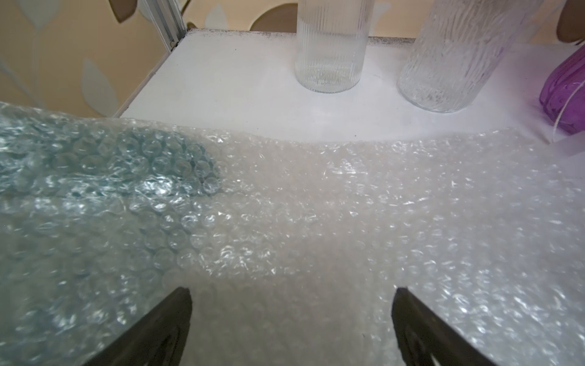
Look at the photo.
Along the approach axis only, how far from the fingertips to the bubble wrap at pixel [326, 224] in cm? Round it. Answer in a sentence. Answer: Counting only the direction the gripper points, the bubble wrap at pixel [326, 224] is ahead of the jaw tips by 7 centimetres.
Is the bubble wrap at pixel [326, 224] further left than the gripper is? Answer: No.
